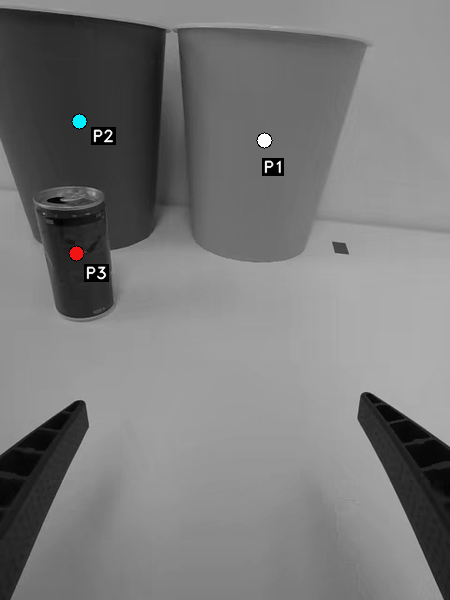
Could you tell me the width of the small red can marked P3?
approx. 50 mm
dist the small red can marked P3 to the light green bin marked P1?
approx. 210 mm
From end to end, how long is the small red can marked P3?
approx. 112 mm
